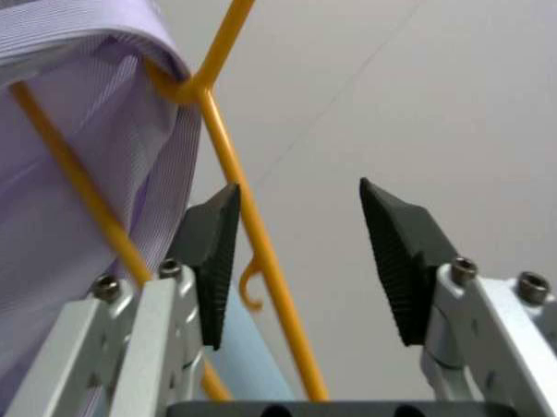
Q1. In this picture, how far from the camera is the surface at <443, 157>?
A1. 62.9 cm.

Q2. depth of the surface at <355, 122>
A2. It's 67.6 cm away.

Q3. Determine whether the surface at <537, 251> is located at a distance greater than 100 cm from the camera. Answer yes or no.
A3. no

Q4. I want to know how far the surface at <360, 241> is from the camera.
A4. Approximately 63.8 cm.

